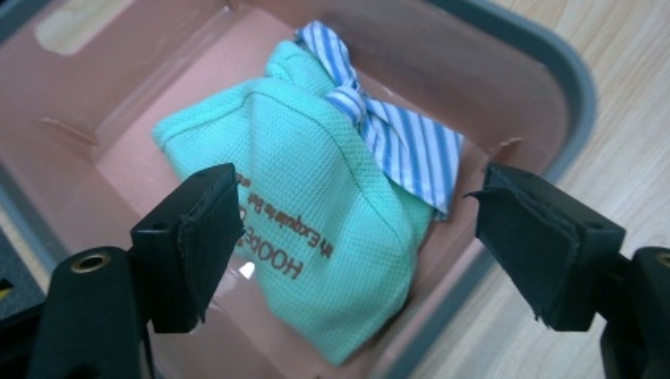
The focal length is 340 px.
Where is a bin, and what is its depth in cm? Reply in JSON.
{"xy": [109, 62], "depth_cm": 23.5}
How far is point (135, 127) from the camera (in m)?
0.251
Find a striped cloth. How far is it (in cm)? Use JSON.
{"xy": [414, 147], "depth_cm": 18.9}
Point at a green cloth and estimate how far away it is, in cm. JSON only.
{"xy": [335, 225], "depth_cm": 17.5}
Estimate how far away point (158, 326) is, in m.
0.076
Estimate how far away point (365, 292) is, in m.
0.169
